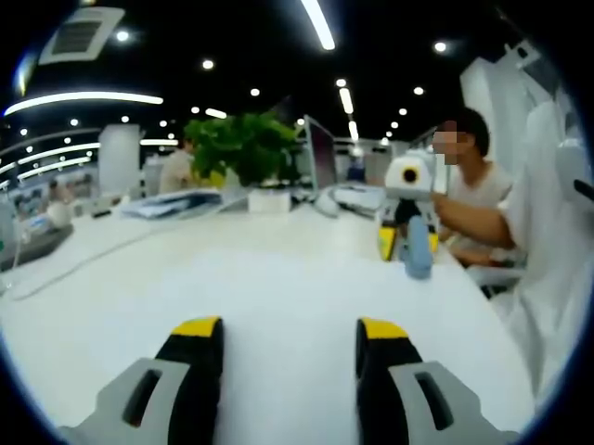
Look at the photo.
Please report the distance between the lens and the spot at (166,203).
=> 46.6 centimetres
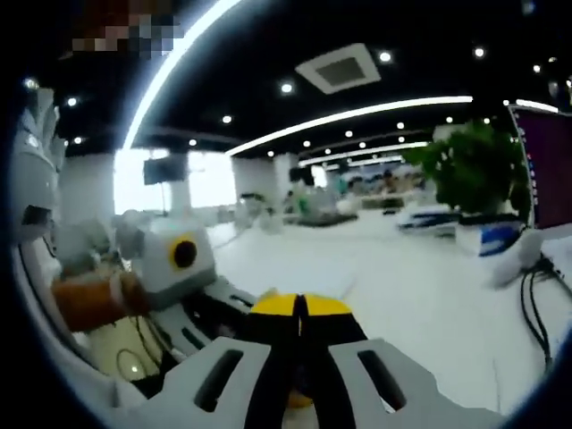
Please report the distance between the lens and the spot at (410,252).
=> 33.0 centimetres
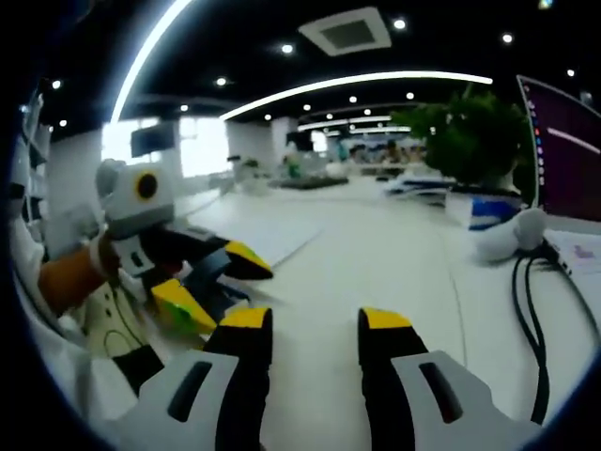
Please report the distance between the lens and the spot at (363,75).
=> 312.8 centimetres
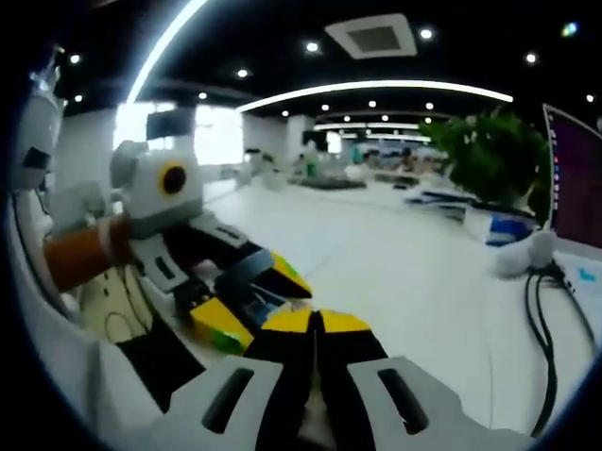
Please report the distance between the lens and the spot at (362,134).
=> 474.5 centimetres
